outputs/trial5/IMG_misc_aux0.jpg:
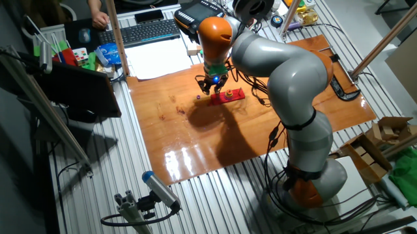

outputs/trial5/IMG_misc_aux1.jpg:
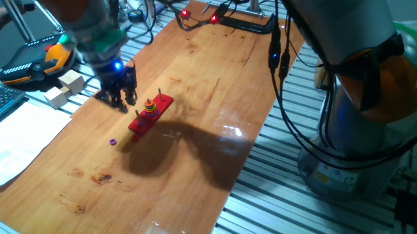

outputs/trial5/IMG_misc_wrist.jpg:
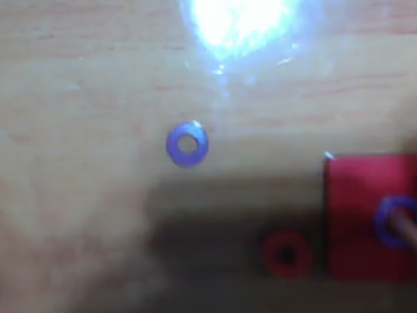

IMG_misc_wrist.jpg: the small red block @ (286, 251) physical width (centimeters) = 2.3
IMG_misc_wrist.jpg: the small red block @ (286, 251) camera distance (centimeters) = 33.9
